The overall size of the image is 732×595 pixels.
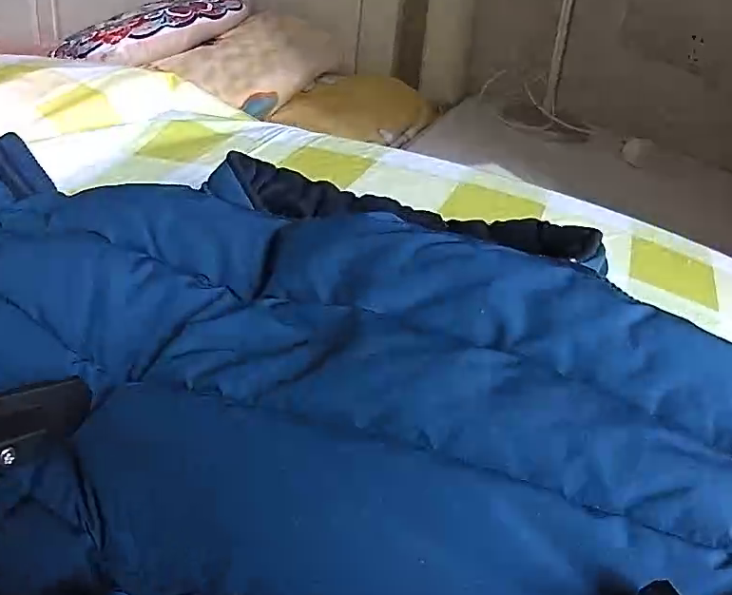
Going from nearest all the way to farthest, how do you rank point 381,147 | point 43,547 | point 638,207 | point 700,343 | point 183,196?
point 43,547 → point 700,343 → point 183,196 → point 381,147 → point 638,207

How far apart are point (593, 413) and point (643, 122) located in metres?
0.939

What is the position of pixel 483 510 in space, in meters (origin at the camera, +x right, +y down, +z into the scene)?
(0.025, 0.045, 0.118)

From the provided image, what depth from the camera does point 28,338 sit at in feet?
0.548

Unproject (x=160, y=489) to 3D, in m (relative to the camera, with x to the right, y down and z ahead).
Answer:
(-0.049, 0.043, 0.126)

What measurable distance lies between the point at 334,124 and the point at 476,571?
81.0 centimetres

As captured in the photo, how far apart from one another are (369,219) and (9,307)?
0.128m

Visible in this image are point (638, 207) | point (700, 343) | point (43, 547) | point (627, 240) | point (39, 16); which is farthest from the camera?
point (39, 16)

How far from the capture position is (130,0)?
44.24 inches

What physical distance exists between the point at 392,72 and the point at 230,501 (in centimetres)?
102.0

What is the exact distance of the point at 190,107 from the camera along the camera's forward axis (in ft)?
1.557

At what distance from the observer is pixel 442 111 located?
3.236ft

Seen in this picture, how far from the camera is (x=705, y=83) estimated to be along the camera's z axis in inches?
32.83

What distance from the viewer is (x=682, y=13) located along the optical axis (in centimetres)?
79.1

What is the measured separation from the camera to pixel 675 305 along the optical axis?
11.25 inches

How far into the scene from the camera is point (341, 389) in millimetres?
148

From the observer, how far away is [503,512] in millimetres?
117

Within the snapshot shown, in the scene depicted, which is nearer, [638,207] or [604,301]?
[604,301]

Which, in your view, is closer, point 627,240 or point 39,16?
point 627,240

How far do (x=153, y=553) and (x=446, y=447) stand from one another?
7.3cm

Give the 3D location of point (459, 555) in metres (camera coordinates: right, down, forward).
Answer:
(0.019, 0.052, 0.111)

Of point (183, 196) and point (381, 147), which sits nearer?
point (183, 196)
